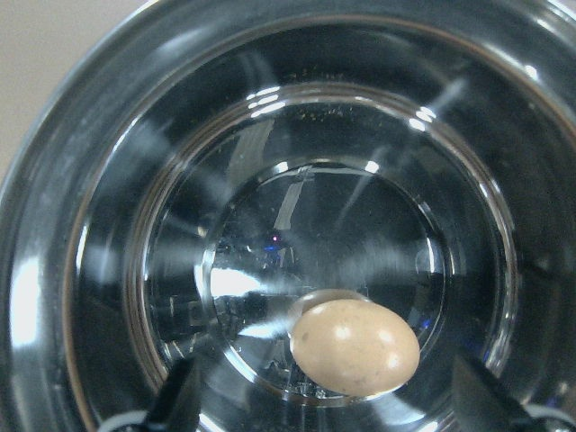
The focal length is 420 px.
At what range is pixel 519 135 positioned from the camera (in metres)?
0.189

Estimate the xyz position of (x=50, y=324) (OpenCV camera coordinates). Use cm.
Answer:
(-8.0, 3.6, 13.7)

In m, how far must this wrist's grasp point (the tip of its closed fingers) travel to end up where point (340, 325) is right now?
0.031

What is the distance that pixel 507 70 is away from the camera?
0.546ft

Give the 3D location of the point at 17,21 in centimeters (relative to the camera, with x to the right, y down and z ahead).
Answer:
(-17.1, -12.1, 25.8)

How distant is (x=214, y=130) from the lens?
20.1 cm

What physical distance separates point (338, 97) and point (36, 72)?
0.190m

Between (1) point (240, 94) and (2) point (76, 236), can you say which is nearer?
(2) point (76, 236)

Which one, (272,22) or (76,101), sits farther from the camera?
(272,22)

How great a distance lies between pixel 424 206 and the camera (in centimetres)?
23.8

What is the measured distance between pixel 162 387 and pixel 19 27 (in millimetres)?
252

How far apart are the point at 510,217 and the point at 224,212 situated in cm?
15.0

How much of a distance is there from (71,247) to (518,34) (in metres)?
0.179

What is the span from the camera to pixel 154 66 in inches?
5.45

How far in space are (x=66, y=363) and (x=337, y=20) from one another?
0.156 m

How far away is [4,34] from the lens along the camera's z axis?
25.7 cm

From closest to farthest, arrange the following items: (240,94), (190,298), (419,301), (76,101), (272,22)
(76,101) → (272,22) → (240,94) → (190,298) → (419,301)

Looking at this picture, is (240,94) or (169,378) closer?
(169,378)

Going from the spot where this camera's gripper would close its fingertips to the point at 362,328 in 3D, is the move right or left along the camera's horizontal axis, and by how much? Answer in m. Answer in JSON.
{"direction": "right", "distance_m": 0.020}

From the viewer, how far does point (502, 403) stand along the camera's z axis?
4.44 inches

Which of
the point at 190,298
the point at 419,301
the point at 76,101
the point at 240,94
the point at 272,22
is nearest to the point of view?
the point at 76,101

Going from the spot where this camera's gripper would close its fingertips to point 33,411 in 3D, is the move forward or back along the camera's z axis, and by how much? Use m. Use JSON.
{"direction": "back", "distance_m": 0.035}

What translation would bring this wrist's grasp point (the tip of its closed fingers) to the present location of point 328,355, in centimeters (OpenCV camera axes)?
(0.4, 0.4, 2.6)

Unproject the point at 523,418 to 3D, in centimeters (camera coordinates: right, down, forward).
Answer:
(6.2, 5.4, 11.0)

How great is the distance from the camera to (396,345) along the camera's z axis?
18.7 cm

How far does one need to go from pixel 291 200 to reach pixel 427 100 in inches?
3.38

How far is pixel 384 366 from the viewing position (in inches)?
7.19
